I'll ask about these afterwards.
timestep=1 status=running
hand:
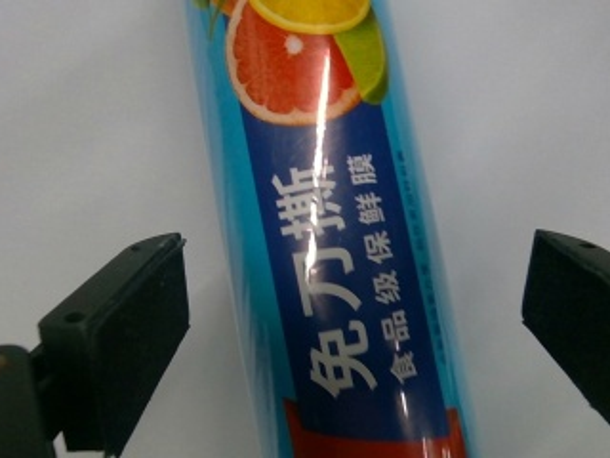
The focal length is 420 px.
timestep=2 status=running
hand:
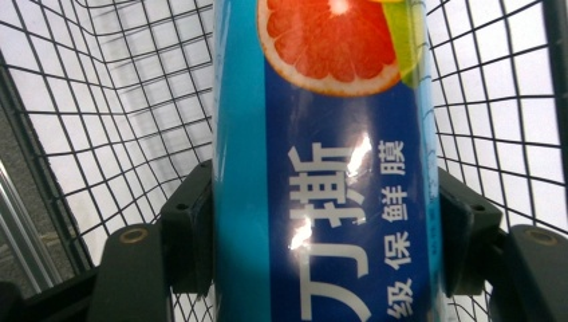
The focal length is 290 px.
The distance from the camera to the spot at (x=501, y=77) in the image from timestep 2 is 0.154 m.
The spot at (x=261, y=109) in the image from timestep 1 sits 0.098 m from the camera.
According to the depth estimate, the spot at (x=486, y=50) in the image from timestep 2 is 0.153 m from the camera.
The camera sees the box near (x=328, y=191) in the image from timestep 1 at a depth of 0.094 m.
